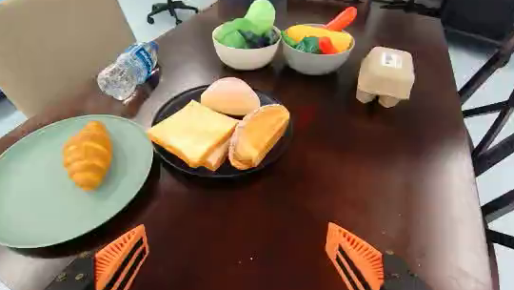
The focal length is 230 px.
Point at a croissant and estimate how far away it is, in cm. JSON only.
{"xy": [87, 152], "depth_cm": 33.9}
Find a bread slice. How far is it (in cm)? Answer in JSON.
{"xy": [196, 129], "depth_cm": 37.5}
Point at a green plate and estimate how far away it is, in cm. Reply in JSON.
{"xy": [29, 205], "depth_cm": 32.6}
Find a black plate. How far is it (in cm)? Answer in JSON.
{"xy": [182, 167], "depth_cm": 35.9}
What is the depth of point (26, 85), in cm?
68.0
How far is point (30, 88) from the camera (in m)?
0.69
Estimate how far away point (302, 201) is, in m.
0.33
